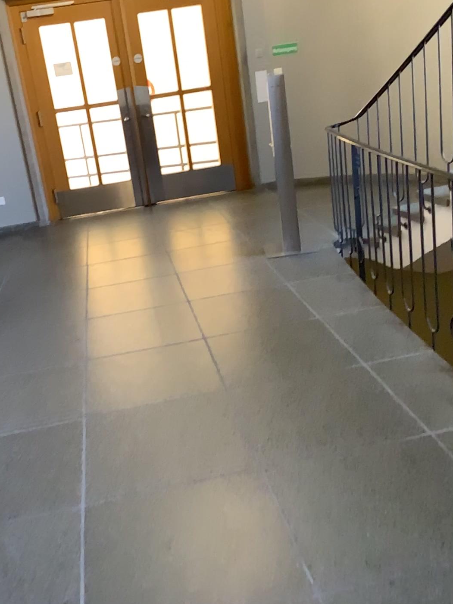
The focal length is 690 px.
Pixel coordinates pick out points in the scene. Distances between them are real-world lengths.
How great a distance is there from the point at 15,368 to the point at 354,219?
2.38 meters

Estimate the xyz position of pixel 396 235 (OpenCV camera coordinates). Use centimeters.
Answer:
(91, -36, 371)

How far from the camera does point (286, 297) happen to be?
440 cm

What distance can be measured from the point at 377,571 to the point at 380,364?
140 centimetres

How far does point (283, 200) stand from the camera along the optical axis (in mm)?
4861

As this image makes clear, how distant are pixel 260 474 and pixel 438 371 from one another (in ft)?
3.61

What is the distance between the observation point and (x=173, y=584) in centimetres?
217

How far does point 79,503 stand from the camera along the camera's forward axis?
2595 mm

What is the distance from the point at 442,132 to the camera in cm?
415

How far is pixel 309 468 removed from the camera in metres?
2.66

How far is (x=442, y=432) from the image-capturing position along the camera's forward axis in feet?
9.13

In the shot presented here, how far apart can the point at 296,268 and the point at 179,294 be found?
84 centimetres

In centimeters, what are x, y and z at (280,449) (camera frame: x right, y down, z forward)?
(21, 59, 280)

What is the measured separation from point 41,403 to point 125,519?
43.9 inches

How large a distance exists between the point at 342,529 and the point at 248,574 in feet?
1.16

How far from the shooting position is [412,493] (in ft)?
8.06

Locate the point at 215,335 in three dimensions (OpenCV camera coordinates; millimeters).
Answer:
(-63, 193, 3967)

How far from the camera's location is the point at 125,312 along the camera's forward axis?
4.51 meters
